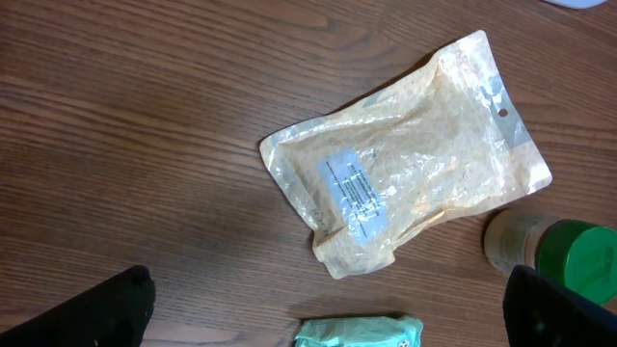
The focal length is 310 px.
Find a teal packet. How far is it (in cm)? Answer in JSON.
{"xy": [371, 332], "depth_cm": 27.5}
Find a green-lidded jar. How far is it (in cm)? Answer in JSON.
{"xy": [566, 247], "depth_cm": 24.6}
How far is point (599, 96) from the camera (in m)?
0.344
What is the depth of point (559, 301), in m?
0.070
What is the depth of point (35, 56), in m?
0.226
